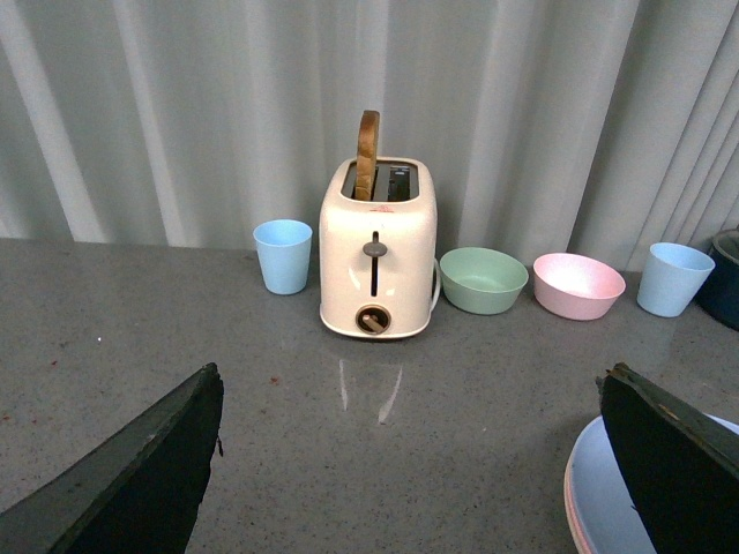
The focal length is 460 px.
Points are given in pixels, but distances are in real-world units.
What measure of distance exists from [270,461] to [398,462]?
0.11 m

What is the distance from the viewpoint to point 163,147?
0.64m

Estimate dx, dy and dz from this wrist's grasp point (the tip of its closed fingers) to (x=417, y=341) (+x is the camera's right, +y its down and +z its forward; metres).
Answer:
(0.050, 0.048, 0.461)

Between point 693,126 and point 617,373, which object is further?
point 693,126

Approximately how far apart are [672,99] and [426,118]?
1.007 ft

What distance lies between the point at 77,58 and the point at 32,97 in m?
0.08

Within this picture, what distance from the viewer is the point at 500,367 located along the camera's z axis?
52.5cm

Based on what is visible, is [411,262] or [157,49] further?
[157,49]

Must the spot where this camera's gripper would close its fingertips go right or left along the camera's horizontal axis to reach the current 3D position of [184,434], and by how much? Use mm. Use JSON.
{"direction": "left", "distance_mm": 42}

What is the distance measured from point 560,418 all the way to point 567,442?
30 millimetres

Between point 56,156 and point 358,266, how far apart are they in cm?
50.2

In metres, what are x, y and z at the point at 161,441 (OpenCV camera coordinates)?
(-0.034, 0.025, 0.074)

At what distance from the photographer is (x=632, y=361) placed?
0.54 metres

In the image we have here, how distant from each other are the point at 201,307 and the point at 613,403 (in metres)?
0.58

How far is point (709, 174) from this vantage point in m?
0.63

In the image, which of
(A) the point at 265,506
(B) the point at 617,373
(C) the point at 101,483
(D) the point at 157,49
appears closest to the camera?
(C) the point at 101,483

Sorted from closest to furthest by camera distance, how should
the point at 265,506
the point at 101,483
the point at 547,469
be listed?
the point at 101,483, the point at 265,506, the point at 547,469

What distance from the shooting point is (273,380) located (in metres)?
0.49

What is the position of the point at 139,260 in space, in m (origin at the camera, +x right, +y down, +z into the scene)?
(-0.357, -0.037, 0.713)

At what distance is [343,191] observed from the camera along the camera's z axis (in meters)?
0.52

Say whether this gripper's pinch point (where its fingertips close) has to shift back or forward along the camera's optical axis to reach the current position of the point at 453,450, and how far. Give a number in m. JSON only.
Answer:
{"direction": "forward", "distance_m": 0.322}

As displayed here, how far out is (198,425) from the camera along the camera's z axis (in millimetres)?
86

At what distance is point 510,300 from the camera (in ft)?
1.98

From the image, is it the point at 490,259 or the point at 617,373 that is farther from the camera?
the point at 490,259

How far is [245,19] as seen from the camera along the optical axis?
55.1 cm

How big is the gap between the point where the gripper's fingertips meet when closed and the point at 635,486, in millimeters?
48

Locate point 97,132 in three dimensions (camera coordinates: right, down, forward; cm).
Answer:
(-39.5, -22.1, 66.5)
